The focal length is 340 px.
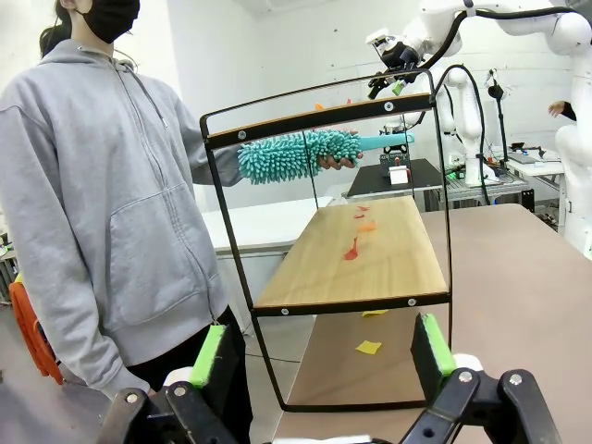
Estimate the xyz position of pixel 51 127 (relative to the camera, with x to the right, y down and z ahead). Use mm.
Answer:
(-331, -135, 356)

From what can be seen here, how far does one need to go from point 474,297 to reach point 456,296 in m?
0.035

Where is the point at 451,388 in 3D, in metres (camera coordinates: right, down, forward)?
(0.046, 0.048, 0.084)

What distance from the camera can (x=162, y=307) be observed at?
499mm

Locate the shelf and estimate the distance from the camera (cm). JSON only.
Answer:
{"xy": [388, 268], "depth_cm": 36.7}

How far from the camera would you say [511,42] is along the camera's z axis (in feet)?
8.709

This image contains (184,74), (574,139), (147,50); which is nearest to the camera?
(574,139)

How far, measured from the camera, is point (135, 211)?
0.467m

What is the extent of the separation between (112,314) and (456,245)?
741mm

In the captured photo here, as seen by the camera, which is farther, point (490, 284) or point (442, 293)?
point (490, 284)

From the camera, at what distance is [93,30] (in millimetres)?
429

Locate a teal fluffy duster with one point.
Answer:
[296, 154]

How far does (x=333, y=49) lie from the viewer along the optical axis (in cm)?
313.4

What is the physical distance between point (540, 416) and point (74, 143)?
51.3cm

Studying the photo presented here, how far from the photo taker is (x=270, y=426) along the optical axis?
4.353 feet

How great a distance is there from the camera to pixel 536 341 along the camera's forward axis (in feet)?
1.238

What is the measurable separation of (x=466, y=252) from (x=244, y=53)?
280.4 cm

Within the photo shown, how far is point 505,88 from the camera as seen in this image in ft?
9.383

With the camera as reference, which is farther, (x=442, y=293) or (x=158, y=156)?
(x=158, y=156)
